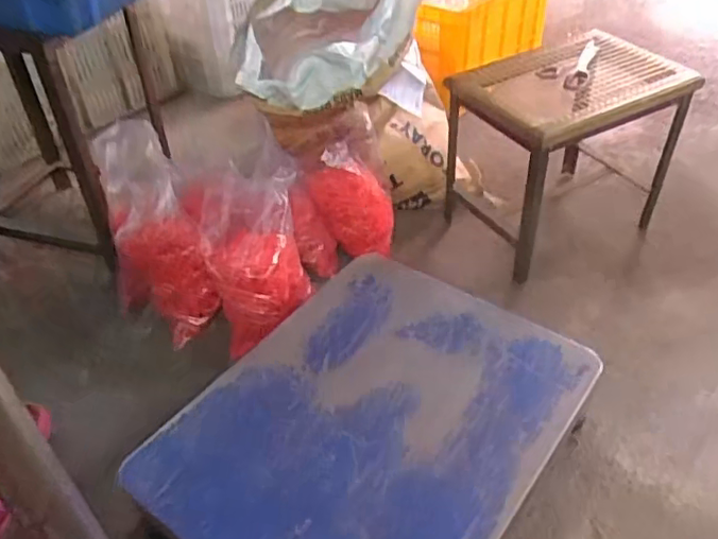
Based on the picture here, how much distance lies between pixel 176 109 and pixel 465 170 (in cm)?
80.4

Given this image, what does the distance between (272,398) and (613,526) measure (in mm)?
450

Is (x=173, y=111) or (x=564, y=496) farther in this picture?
(x=173, y=111)

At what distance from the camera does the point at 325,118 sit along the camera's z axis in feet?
3.473

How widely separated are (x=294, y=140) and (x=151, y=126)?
25.0cm

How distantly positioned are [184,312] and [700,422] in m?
0.790

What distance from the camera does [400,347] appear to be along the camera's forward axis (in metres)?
0.869

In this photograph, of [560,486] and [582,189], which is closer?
[560,486]

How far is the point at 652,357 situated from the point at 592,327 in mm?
101

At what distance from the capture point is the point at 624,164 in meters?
1.415

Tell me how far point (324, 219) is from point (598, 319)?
1.562ft

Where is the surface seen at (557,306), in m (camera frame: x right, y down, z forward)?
(0.312, 0.058, 1.001)

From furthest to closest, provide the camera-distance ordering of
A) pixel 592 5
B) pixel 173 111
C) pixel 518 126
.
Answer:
pixel 592 5, pixel 173 111, pixel 518 126

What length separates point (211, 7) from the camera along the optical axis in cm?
143.3

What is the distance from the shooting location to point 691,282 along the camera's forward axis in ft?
3.506

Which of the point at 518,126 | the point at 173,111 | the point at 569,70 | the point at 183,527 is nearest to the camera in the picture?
the point at 183,527

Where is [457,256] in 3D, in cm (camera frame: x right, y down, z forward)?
(18.8, -2.5, 121.7)

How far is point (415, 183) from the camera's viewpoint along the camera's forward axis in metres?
1.241

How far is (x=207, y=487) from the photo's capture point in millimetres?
699

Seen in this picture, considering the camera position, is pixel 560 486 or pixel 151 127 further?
pixel 151 127

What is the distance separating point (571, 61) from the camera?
3.595ft

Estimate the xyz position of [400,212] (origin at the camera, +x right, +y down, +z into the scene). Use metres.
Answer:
(0.085, -0.115, 1.286)

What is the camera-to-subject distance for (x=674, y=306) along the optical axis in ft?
3.405
